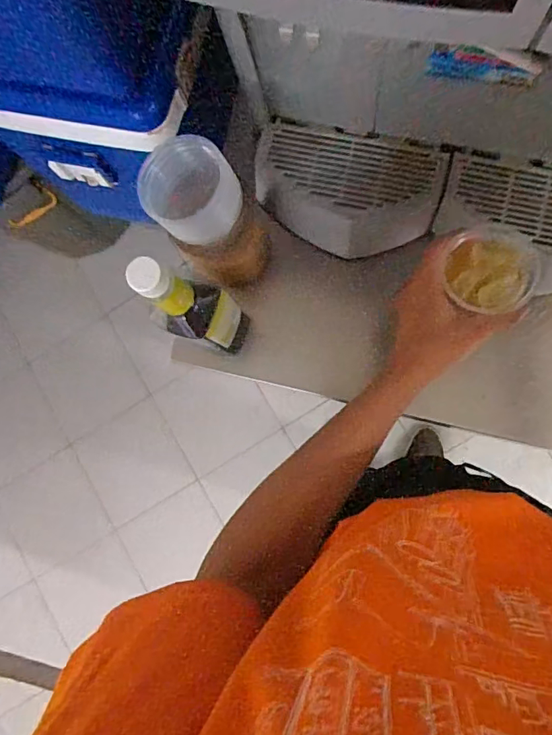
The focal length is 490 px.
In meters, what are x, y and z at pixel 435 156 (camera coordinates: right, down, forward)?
(0.186, -0.247, 0.571)

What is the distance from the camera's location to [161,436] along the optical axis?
1.537 metres

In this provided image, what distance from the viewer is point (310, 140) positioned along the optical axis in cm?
58.9

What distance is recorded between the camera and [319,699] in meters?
0.216

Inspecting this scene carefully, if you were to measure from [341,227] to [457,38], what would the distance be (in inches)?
8.79

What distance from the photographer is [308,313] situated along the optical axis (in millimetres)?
656

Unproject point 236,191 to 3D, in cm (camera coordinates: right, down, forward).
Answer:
(-4.1, -17.9, 49.6)

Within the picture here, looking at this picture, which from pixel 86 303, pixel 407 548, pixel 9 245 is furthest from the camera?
pixel 86 303

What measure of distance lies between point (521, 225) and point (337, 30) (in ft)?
0.974

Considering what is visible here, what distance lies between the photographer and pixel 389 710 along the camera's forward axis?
0.725 feet

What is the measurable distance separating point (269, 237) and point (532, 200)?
0.312 meters

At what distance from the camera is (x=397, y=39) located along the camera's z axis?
0.516m

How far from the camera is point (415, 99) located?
550 mm

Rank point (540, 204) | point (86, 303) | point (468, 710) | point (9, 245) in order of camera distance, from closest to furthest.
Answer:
point (468, 710) < point (540, 204) < point (9, 245) < point (86, 303)

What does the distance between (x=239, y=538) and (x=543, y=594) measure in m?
0.219

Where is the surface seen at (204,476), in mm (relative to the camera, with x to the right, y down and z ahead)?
(-218, 333, 1489)

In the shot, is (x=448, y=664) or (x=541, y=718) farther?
(x=448, y=664)

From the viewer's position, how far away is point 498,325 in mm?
467

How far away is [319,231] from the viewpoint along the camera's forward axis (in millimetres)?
618

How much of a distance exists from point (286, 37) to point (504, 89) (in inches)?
9.44

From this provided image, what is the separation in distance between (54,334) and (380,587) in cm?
145.7

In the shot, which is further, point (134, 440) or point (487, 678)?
point (134, 440)

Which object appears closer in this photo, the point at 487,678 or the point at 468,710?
the point at 468,710
